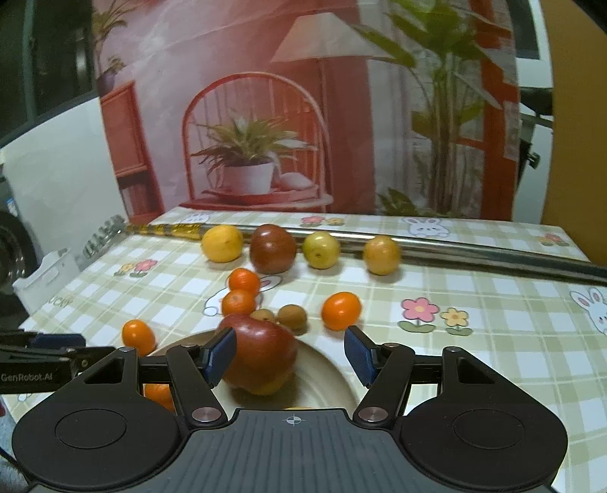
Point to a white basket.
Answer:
[46, 271]

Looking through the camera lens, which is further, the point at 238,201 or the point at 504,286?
the point at 238,201

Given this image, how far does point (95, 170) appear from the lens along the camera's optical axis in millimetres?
1101

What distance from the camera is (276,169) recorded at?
711 mm

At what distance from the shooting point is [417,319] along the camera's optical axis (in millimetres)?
264

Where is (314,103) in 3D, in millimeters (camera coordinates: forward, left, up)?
(593, -54, 382)

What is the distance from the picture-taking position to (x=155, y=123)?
70.0 centimetres

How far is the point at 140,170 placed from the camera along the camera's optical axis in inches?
31.43

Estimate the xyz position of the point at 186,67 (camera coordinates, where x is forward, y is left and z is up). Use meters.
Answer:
(0.594, 0.283, 0.536)

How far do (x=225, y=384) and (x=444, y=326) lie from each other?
21.2 centimetres

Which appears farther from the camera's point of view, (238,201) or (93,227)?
(93,227)

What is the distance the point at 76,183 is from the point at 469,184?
1.612 m

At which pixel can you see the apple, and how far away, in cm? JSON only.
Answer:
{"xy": [262, 351], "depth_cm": 18.4}

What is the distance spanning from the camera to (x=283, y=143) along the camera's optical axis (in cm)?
66.7

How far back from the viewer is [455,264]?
331 millimetres

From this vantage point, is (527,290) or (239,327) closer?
(239,327)

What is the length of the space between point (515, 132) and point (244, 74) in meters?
0.687

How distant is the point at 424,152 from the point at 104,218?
4.655 ft

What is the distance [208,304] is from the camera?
32.8 centimetres
